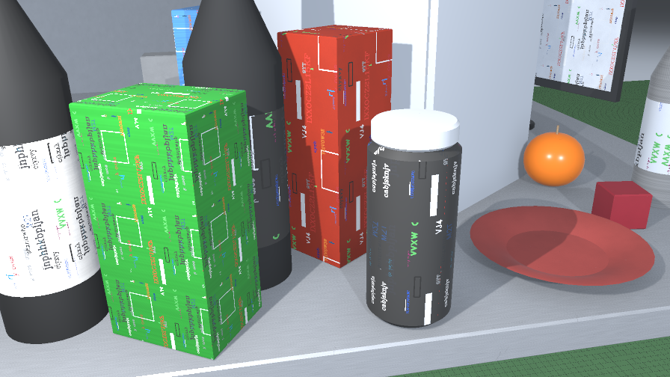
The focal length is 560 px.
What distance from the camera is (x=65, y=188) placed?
1.266 ft

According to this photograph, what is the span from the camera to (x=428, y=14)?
0.498 metres

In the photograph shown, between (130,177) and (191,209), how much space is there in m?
0.047

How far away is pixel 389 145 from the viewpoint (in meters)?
0.371

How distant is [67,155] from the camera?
0.384 metres

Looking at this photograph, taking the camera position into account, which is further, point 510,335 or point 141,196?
point 510,335

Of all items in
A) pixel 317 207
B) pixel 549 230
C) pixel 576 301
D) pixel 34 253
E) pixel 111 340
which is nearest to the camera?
pixel 34 253

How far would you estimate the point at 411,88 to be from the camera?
0.532 meters

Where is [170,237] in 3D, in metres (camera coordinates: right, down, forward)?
(-0.106, 0.032, 0.362)

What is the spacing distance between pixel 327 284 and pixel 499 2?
330 millimetres

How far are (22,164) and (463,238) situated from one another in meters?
0.386

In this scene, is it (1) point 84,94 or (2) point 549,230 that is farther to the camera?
(1) point 84,94

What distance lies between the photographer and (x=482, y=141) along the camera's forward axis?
611 mm

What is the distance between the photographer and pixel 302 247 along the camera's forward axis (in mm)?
529

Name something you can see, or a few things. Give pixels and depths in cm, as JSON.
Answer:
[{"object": "plate", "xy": [562, 245], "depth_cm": 52.9}, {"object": "box", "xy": [332, 132], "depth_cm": 46.0}, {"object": "jar", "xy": [412, 215], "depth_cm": 37.9}]

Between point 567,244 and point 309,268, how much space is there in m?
0.245

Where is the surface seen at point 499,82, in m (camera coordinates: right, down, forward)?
(0.177, -0.114, 0.605)

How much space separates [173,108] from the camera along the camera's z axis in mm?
336
